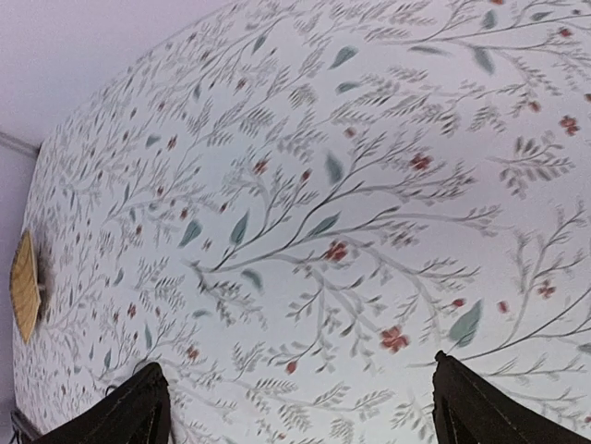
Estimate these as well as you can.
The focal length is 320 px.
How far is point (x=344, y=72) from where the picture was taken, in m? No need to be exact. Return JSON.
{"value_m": 0.26}
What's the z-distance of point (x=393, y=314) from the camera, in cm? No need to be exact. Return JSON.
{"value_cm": 20}
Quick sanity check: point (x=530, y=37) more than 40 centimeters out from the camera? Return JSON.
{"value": false}
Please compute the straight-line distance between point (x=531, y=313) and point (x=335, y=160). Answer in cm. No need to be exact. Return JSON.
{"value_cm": 18}
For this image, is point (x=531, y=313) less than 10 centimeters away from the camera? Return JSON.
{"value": false}
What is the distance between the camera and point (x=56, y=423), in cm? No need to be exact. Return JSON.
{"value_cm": 35}
